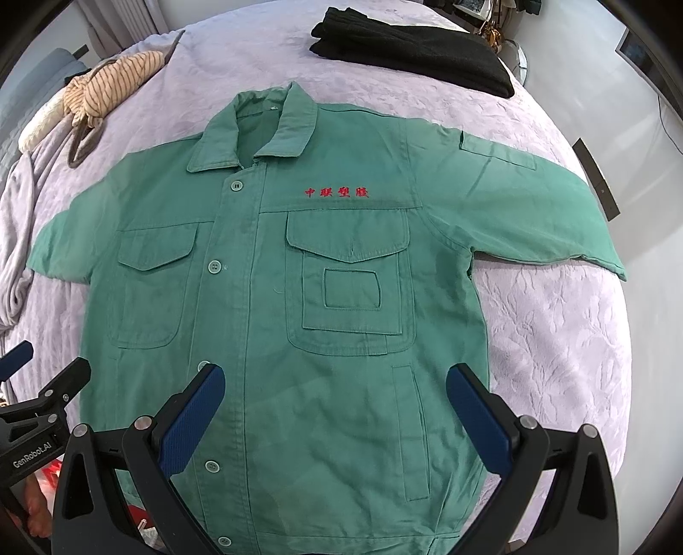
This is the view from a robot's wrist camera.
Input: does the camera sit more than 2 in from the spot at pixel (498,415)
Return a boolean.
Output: True
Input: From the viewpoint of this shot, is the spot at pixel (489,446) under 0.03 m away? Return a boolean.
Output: False
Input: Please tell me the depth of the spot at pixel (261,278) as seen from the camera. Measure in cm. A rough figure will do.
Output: 23 cm.
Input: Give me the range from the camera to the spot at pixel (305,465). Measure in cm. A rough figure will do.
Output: 18 cm.
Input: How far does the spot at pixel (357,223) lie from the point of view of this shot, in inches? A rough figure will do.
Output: 9 in.
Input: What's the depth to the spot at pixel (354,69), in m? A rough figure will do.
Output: 0.31 m.
